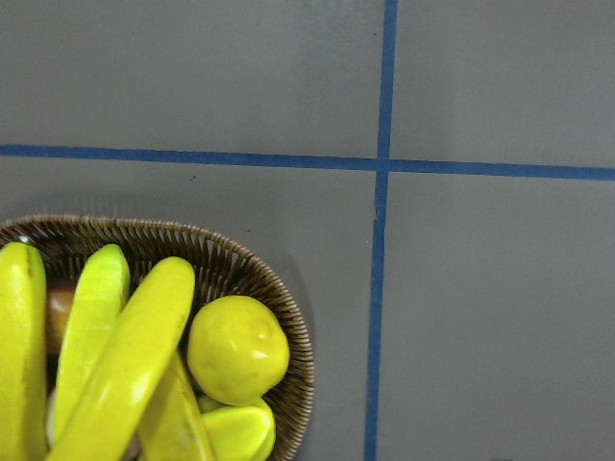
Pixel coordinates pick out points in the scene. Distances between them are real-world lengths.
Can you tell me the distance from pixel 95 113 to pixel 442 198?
0.991ft

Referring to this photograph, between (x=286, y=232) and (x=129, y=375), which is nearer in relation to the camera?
(x=129, y=375)

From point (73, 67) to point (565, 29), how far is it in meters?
0.413

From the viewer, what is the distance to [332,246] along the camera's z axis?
0.372 metres

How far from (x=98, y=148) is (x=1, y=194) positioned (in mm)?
95

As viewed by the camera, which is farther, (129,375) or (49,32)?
(49,32)

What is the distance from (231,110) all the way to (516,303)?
0.286 meters

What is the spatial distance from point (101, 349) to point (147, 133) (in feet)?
0.600

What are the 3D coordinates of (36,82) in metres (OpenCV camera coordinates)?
(-0.235, -0.127, 0.381)

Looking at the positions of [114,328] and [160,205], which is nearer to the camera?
[114,328]

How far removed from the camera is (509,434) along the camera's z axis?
368mm

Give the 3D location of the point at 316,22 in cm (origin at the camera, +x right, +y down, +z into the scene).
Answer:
(0.7, -17.2, 37.0)

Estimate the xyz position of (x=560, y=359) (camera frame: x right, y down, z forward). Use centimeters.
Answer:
(20.8, 10.8, 36.6)

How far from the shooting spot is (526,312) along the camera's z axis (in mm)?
366

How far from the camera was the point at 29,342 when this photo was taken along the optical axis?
0.291 metres

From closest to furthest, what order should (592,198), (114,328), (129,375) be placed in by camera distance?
(129,375) < (114,328) < (592,198)

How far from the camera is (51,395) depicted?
31.0cm

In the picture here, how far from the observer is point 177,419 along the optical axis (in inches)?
11.11

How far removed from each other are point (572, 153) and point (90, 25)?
0.418 meters

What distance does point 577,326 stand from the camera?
1.197ft

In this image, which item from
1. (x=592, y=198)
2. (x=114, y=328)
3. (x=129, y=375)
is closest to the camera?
(x=129, y=375)

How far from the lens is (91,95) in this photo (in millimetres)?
379

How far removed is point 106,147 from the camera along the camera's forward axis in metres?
0.379
